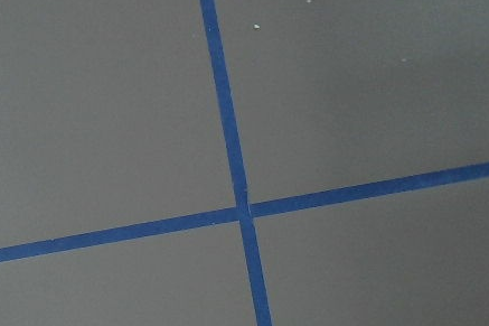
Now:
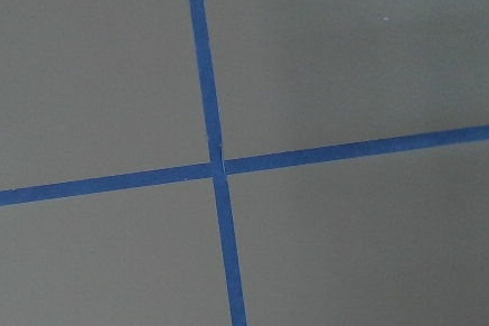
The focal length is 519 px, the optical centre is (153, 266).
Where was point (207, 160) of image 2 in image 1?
[233, 205]
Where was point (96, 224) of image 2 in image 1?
[130, 269]
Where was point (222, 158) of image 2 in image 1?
[247, 202]
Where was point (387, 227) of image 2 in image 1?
[414, 263]
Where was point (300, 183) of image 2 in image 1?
[325, 223]
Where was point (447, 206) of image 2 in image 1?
[474, 240]
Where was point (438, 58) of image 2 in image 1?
[459, 95]
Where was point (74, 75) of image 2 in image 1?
[105, 130]
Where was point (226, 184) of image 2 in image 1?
[253, 226]
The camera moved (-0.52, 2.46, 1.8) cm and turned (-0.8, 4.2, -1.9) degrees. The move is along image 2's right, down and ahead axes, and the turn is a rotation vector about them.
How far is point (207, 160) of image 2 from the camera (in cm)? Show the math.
Match in image 1: (233, 205)
Lens distortion: small
Without the rotation = (233, 205) rotated by (0.8, -4.2, 1.9) degrees = (197, 200)
Disparity in y = 200 - 160 = 40 px
Pixels from centre = 200 - 266 = -66 px
Depth = (focal length · move down - pixels from centre · move ahead) / disparity = (519 · 2.46 - (-66) · 1.8) / 40 = (1276.74 - (-118.8)) / 40 = 1395.54 / 40 = 34.9 cm
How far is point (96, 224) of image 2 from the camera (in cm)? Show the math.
Match in image 1: (130, 269)
Lens distortion: small
Without the rotation = (130, 269) rotated by (0.8, -4.2, 1.9) degrees = (92, 260)
Disparity in y = 260 - 224 = 36 px
Pixels from centre = 260 - 266 = -6 px
Depth = (focal length · move down - pixels from centre · move ahead) / disparity = (519 · 2.46 - (-6) · 1.8) / 36 = (1276.74 - (-10.8)) / 36 = 1287.54 / 36 = 35.8 cm
